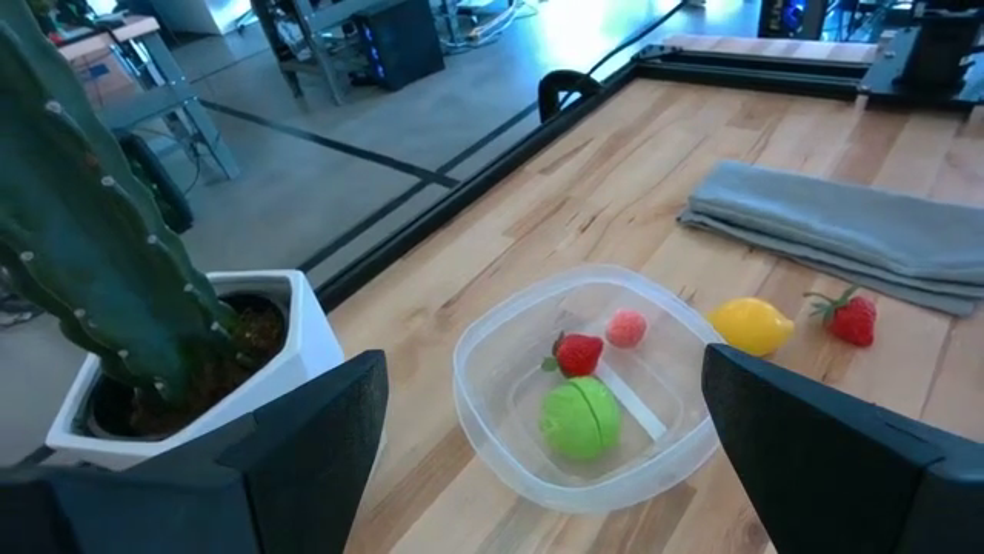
1. If a person looks straight into the lens, is the red strawberry at (575, 347) on their left side relative to the yellow toy lemon?
no
2. Were the yellow toy lemon moved across to the gripper's other side, would it appear right of the gripper in the image?
no
